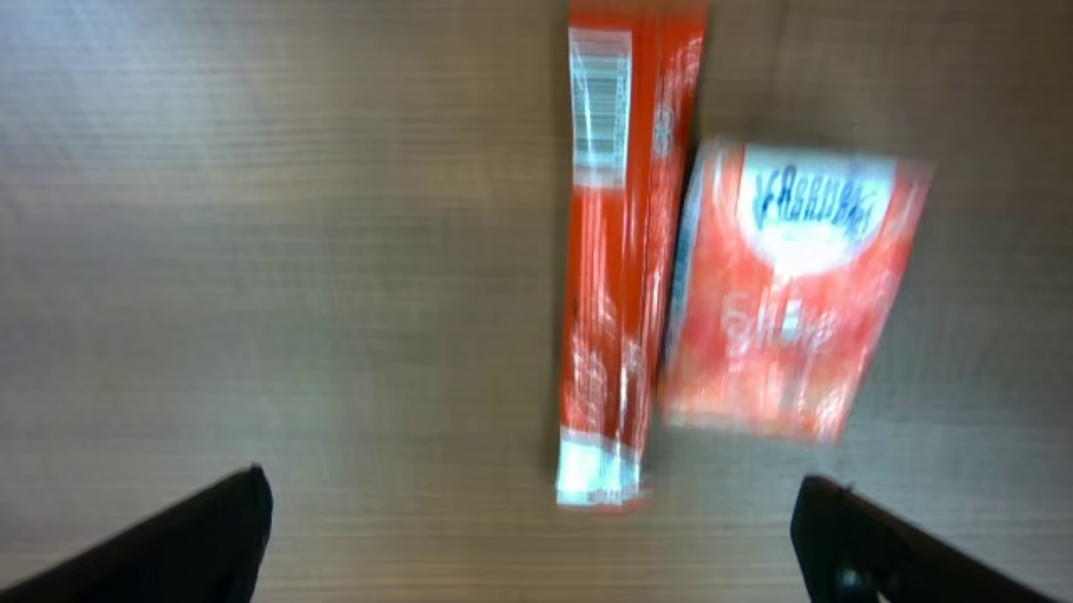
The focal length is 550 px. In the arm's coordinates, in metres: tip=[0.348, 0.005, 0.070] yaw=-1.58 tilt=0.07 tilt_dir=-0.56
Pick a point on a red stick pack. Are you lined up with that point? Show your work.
Red stick pack: pixel (634, 47)
Spot straight below the gripper: (523, 316)
Gap right in the picture ~ 0.028 m
Gap up in the picture ~ 0.077 m
Picture right, in the arm's axes = (cos(yaw), sin(yaw)) = (cos(-1.58), sin(-1.58)) = (-0.009, -1.000)
Picture up, in the arm's axes = (-sin(yaw), cos(yaw)) = (1.000, -0.009)
Move = gap right * picture right + gap up * picture up = 0.028 * (-0.009, -1.000) + 0.077 * (1.000, -0.009) = (0.077, -0.029) m
Target = tip + move = (0.348, 0.005) + (0.077, -0.029) = (0.425, -0.024) m
Length of the move = sqrt(0.077**2 + (-0.029)**2) = 0.082 m
Lined up (within 0.02 m)? 0.082 >= 0.02, so no
